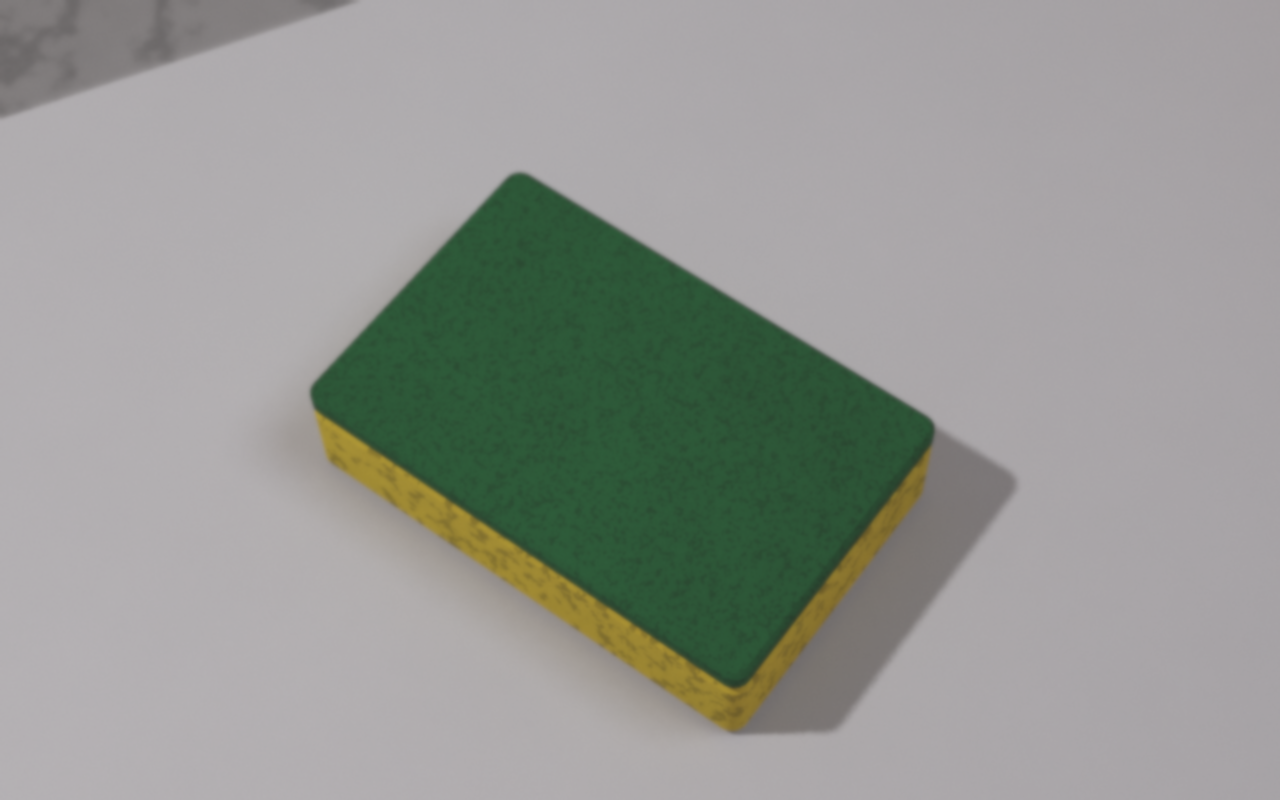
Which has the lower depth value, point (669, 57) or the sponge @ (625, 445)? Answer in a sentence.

Between point (669, 57) and the sponge @ (625, 445), the one that comes first in depth is the sponge @ (625, 445).

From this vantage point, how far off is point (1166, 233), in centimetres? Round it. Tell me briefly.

From the lens, point (1166, 233) is about 53 cm away.

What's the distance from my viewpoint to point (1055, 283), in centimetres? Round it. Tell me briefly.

Point (1055, 283) lies at roughly 52 cm from the camera.

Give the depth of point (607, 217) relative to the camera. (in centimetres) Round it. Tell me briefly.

The scene depth at point (607, 217) is 53 cm.

